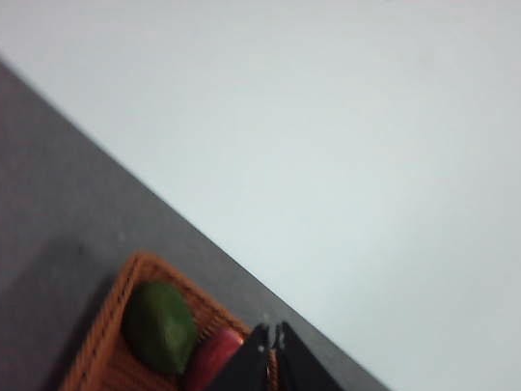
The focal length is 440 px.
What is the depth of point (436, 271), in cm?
84.6
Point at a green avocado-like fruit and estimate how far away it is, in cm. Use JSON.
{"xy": [160, 333], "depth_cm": 37.8}
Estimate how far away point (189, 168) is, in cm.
73.1
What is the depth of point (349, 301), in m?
0.857
